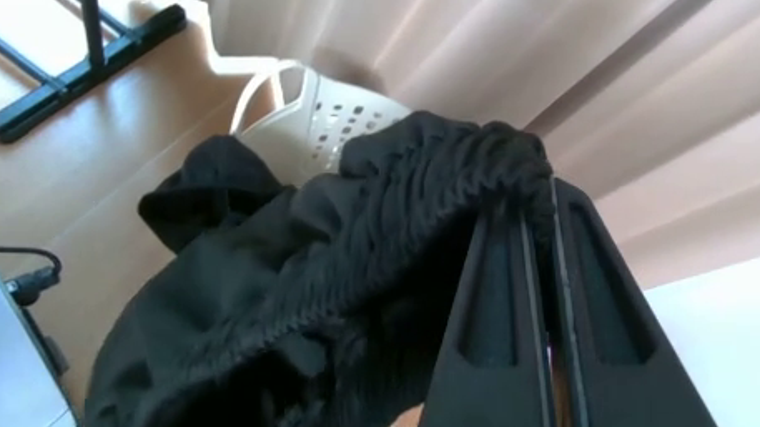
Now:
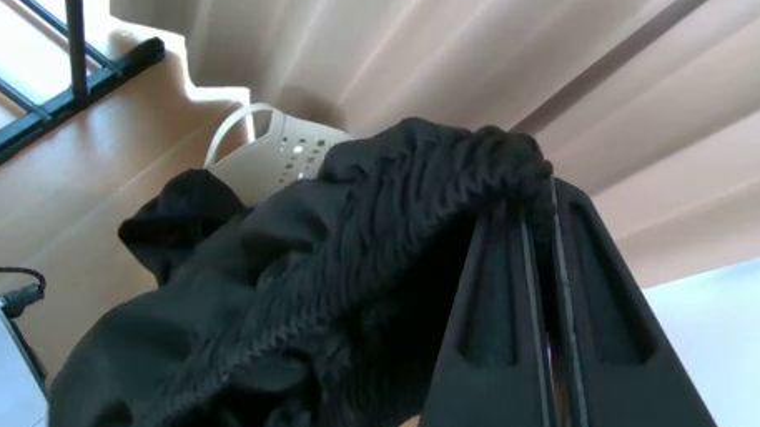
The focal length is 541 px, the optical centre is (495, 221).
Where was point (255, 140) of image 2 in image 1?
[285, 106]
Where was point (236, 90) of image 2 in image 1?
[263, 60]
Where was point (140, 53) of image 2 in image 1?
[160, 22]
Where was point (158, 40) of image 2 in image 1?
[179, 7]
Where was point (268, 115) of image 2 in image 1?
[300, 75]
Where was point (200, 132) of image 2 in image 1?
[226, 104]
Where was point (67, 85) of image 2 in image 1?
[83, 55]
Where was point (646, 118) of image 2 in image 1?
[753, 54]
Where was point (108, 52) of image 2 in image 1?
[126, 20]
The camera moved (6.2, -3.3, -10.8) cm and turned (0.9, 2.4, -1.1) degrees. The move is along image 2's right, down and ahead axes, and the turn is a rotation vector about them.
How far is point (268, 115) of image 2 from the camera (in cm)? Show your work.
Same point in image 1: (300, 75)
Lens distortion: small
Corrected for the turn = (300, 75) rotated by (-0.9, -2.4, 1.1) degrees = (278, 78)
Parallax in y = 78 - 115 = -37 px
Pixels from centre = 78 - 221 = -143 px
Depth = (focal length * move down - pixels from centre * move ahead) / parallax = (541 * (-3.3) - (-143) * (-10.8)) / (-37) = (-1785.3 - 1544.4) / (-37) = -3329.7 / (-37) = 90.0 cm
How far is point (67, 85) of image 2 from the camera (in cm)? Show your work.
Same point in image 1: (83, 55)
Lens distortion: too large to triangulate
Estimated depth ≈ 104.2 cm
